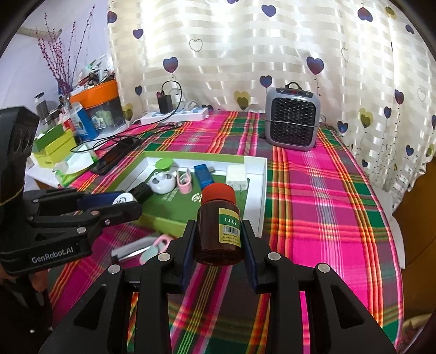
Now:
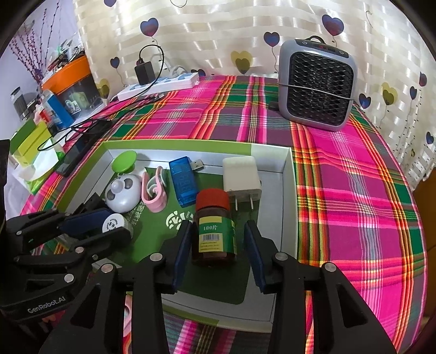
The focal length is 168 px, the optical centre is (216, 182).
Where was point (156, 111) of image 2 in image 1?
[178, 136]
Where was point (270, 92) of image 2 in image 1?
[261, 125]
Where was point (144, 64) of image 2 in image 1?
[165, 96]
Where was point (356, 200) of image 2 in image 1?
[314, 190]
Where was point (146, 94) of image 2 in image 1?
[166, 121]
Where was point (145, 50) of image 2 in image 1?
[166, 85]
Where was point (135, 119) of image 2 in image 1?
[161, 140]
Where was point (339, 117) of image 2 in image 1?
[307, 140]
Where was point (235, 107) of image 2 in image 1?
[236, 136]
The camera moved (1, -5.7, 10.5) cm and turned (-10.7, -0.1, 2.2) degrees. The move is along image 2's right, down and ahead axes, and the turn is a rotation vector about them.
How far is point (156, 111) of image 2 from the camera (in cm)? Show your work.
In image 1: (178, 136)
Lens distortion: too large to triangulate
Estimated depth ≈ 29.2 cm
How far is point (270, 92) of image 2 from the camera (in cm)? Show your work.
In image 1: (261, 125)
Lens distortion: too large to triangulate
Estimated depth ≈ 31.5 cm
